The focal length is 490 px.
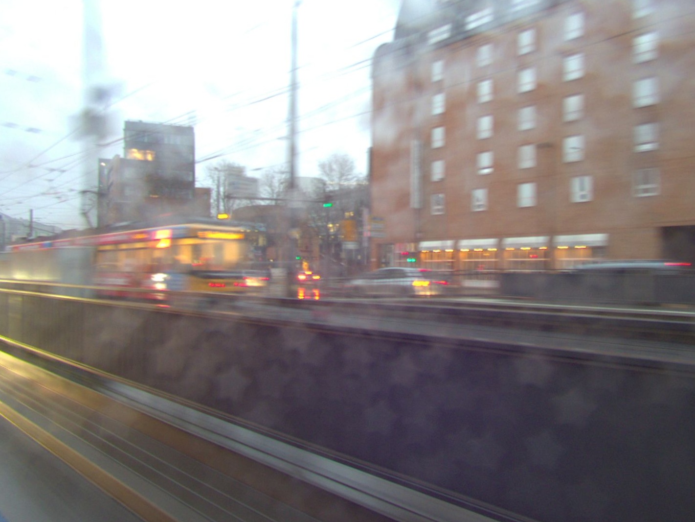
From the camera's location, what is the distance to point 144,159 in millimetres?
77989

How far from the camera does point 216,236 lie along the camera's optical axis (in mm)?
17344

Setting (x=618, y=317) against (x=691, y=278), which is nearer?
(x=618, y=317)

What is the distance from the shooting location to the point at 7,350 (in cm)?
720

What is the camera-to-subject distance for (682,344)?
29.7ft

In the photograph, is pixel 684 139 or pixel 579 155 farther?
pixel 579 155

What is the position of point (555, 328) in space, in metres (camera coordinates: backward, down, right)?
(-10.97, 1.48, 4.74)

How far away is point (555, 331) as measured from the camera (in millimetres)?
10933

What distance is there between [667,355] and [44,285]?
100 ft

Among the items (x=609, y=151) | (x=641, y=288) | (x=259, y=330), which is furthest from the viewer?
(x=609, y=151)

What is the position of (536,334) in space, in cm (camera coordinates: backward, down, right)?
(-1081, 159, 424)

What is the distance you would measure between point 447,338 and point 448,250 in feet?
98.4

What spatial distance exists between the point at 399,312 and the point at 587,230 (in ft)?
76.7

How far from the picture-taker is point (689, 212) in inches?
1110

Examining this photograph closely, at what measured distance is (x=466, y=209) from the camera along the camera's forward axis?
38.7 m

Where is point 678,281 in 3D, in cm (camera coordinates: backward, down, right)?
(-1224, 52, 847)

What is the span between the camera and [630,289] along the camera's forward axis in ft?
42.8

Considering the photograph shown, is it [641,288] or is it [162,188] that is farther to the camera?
[162,188]

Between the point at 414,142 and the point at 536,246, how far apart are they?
33737mm

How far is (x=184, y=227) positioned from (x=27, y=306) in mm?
11151

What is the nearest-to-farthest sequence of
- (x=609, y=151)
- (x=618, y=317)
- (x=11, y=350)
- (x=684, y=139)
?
(x=11, y=350)
(x=618, y=317)
(x=684, y=139)
(x=609, y=151)

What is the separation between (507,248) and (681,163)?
11.9 metres

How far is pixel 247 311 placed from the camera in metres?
14.5
